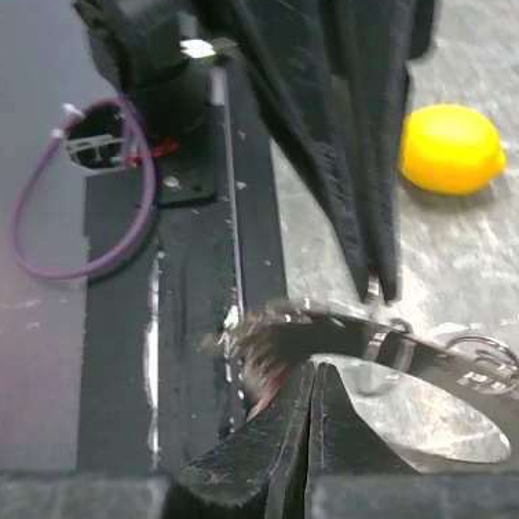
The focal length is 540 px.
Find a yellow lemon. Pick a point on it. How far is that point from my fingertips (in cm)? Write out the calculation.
Where the fingertips would meet: pixel (314, 376), depth ~ 14.9 cm
Yellow lemon: pixel (450, 153), depth ~ 41.1 cm
Forward = object depth - fingertip depth = 41.1 - 14.9 = 26.2 cm
Right of the fingertips ~ 9.4 cm
Down from the fingertips ~ -13.7 cm
Distance = sqrt(forward**2 + right**2 + down**2) = sqrt(26.2**2 + 9.4**2 + (-13.7)**2) = 31.0 cm
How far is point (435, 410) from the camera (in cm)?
37.2
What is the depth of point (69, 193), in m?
0.472
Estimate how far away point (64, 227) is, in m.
0.455
